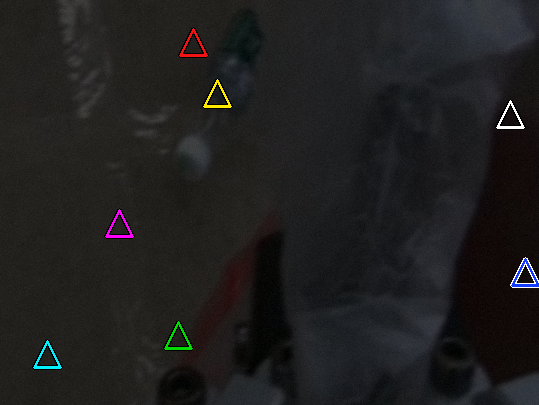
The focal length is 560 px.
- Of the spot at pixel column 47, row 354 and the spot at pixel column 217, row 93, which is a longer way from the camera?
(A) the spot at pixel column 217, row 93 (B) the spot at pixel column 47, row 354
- A
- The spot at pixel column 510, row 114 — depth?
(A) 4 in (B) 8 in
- B
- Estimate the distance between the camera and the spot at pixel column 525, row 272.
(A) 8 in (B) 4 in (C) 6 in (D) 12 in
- A
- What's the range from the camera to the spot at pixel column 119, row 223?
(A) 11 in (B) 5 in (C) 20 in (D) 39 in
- C
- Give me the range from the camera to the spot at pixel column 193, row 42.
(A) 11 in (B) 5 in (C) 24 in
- C
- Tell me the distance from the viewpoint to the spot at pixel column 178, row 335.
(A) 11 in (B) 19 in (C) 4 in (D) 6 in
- B
